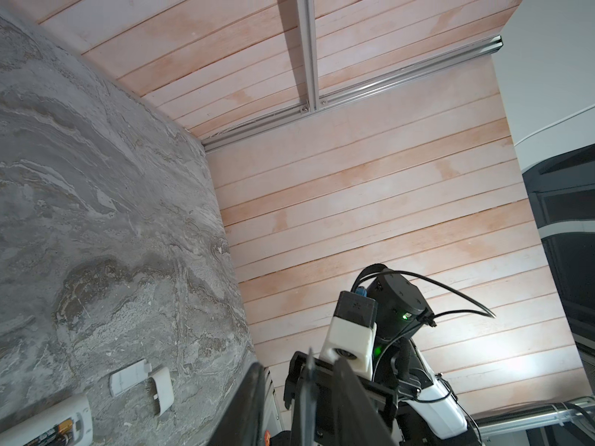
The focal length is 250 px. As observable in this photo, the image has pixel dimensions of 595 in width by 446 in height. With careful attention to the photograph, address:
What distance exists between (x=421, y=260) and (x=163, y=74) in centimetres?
83.0

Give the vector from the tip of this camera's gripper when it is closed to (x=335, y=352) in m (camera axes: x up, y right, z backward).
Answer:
(-0.041, 0.030, -0.099)

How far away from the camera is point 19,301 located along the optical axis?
24.2 cm

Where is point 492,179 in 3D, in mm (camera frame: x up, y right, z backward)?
(124, 602, -772)

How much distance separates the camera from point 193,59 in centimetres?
52.6

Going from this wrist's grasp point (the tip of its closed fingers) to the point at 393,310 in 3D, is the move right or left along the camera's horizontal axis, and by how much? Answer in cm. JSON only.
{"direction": "right", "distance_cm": 10.6}

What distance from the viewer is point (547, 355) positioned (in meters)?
0.73

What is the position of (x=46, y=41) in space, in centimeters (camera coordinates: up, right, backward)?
(23.6, -34.7, -35.4)

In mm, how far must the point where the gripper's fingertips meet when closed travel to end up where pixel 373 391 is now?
177

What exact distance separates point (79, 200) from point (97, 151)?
0.299ft

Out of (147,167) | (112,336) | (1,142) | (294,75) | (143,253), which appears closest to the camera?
(1,142)

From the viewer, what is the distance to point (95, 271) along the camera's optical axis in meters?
0.33

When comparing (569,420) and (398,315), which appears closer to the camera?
(398,315)

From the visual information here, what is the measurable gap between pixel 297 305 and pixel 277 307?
6.7cm

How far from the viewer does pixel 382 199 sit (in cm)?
80.7

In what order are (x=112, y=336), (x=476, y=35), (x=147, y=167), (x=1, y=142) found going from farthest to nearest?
(x=476, y=35)
(x=147, y=167)
(x=112, y=336)
(x=1, y=142)

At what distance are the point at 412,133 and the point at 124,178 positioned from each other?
0.78 metres

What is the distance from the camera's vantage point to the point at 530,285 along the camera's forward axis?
2.473 feet

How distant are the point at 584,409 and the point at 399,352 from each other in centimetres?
83.7

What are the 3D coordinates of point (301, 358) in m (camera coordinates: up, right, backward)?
(-0.128, 0.004, -0.249)

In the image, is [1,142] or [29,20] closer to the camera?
[1,142]

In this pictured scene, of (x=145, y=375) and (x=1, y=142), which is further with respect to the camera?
(x=145, y=375)

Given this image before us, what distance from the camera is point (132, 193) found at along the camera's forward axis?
0.43m

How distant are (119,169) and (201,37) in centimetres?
28.0

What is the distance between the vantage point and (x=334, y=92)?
2.567 feet

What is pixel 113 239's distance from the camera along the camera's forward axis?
1.208 ft

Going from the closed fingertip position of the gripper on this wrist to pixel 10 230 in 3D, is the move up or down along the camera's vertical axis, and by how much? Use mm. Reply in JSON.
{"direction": "up", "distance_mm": 47}
